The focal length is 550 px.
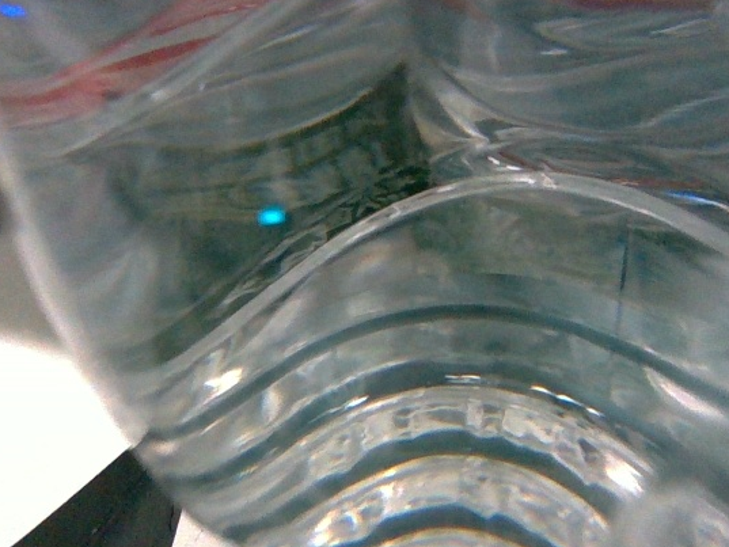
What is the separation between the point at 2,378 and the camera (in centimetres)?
24.7

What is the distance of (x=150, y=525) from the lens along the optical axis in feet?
0.253

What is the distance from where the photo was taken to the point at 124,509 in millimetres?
70

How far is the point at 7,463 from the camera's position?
0.216 m
